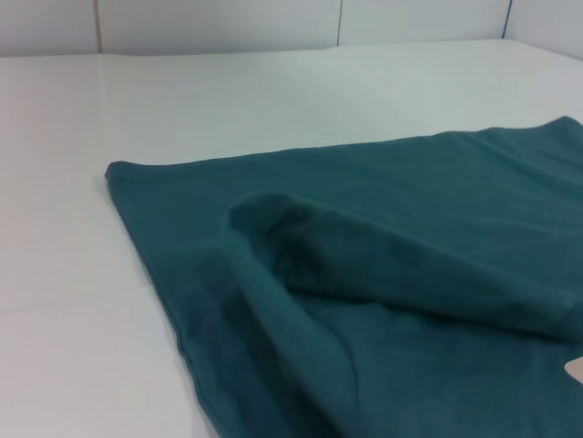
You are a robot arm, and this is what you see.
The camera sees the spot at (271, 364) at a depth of 286 mm.
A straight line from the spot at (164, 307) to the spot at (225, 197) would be 147 mm long.
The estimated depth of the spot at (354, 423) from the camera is 256 mm.
